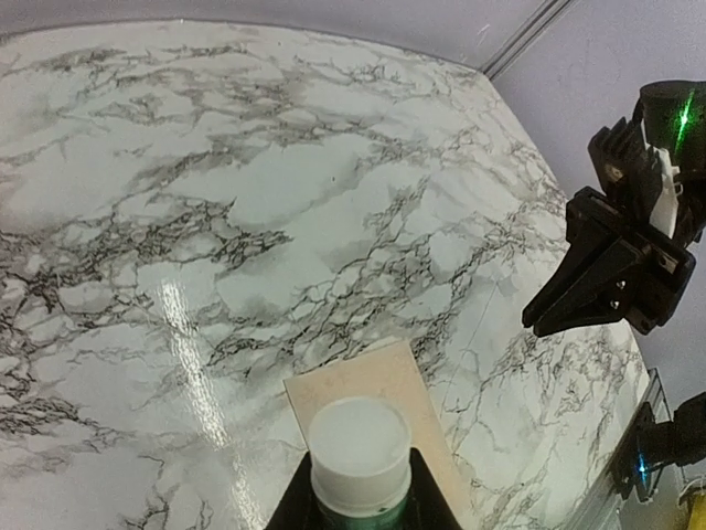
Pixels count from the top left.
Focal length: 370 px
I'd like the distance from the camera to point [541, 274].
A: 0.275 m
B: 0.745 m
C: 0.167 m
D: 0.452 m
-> D
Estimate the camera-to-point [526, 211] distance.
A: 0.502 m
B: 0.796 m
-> A
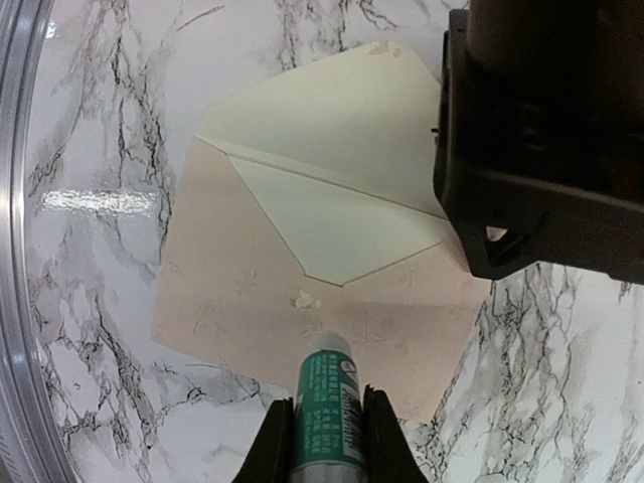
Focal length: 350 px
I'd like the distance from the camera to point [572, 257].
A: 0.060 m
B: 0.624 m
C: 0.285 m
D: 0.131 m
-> A
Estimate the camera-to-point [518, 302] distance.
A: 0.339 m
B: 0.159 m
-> B
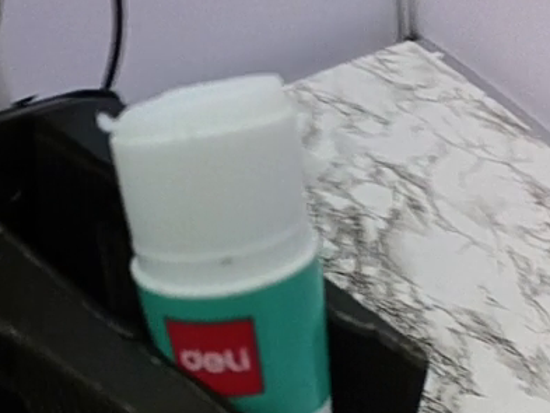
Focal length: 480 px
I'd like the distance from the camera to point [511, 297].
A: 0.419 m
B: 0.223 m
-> A
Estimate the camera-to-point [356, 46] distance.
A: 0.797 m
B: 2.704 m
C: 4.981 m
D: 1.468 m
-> A
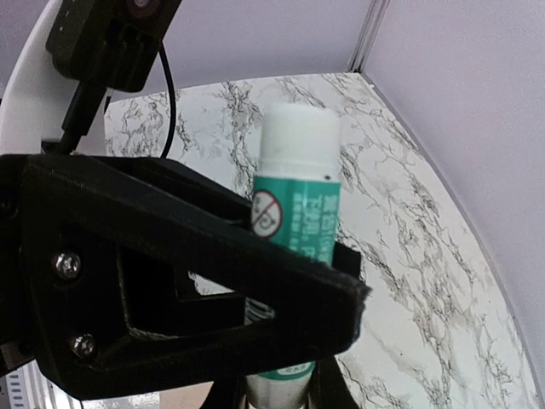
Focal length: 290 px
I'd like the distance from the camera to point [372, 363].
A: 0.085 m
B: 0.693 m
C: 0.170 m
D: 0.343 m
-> D
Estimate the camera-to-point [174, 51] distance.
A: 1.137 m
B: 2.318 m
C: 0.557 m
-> C
